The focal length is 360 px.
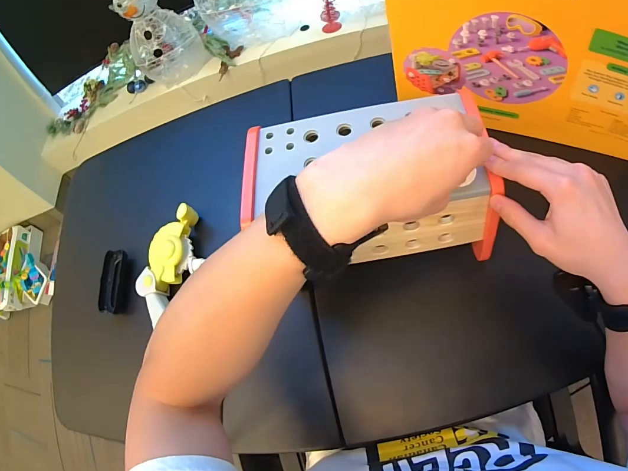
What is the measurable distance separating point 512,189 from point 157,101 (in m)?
1.54

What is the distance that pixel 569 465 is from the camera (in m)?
0.21

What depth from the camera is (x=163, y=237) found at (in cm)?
53.6

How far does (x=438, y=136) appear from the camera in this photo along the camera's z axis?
21.7 cm

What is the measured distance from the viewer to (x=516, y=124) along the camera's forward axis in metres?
0.45

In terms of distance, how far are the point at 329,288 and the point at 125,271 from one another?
37.5 centimetres

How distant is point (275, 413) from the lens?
0.43 metres

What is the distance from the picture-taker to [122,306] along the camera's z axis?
0.56 m

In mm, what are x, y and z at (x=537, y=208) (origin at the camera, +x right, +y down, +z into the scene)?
(184, -19, 260)

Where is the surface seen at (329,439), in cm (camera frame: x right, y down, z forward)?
(0.5, 25.4, 40.0)

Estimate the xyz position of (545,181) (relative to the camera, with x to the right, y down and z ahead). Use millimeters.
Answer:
(180, -39, 240)

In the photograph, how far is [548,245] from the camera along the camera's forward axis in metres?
0.24

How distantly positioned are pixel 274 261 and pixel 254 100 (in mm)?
508

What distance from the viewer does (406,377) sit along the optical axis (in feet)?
1.38

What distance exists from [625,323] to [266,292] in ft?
0.97

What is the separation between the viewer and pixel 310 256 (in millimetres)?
228

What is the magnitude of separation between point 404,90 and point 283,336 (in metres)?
0.38

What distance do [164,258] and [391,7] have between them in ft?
1.52
